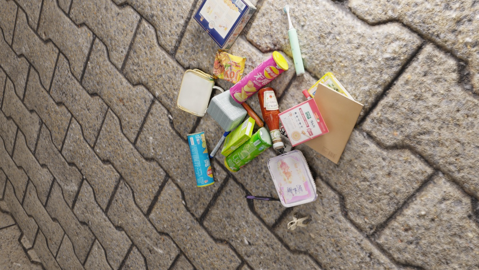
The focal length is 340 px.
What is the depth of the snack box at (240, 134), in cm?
122.1
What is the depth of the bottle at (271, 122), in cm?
112.5
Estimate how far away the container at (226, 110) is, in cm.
122.6
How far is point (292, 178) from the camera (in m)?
1.107
